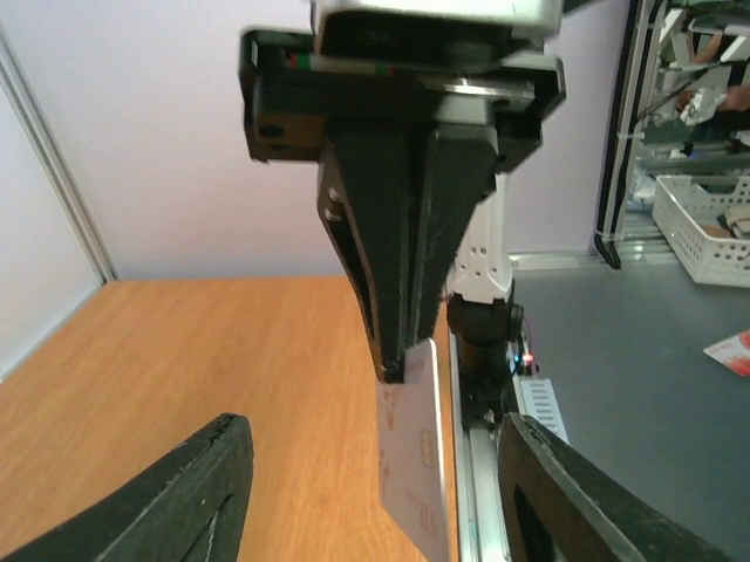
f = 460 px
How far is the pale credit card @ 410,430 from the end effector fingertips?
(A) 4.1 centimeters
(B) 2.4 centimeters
A
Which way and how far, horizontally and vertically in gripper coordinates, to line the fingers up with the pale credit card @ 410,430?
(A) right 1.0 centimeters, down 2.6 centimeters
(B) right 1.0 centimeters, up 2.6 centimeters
A
